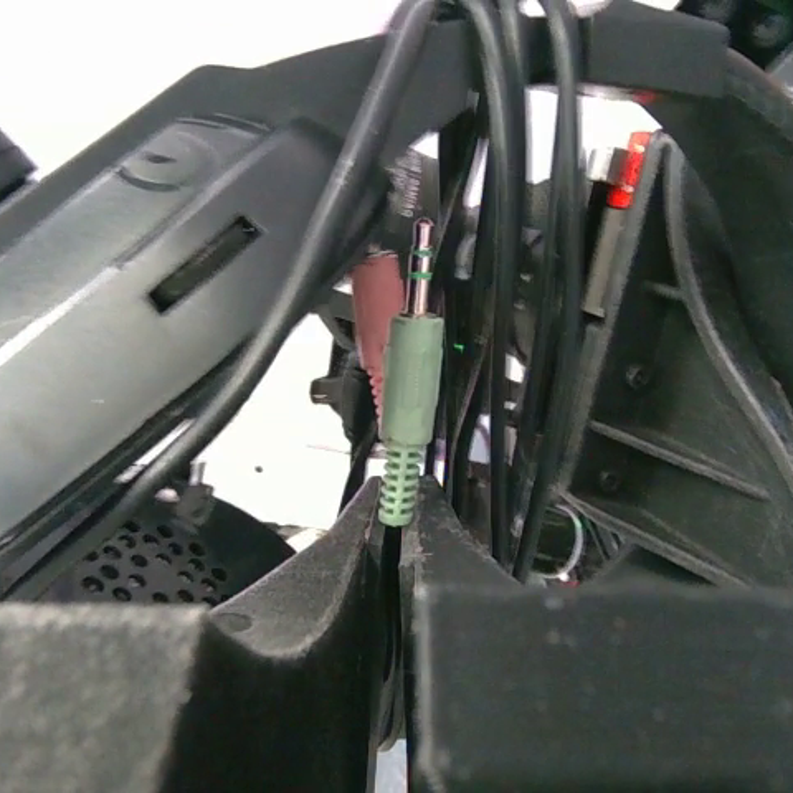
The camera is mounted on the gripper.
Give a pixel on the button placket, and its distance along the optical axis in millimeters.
not found
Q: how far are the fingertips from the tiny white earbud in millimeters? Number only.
not visible
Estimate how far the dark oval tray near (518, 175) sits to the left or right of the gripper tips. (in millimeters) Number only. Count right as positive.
dark oval tray not found
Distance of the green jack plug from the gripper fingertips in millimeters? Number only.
34
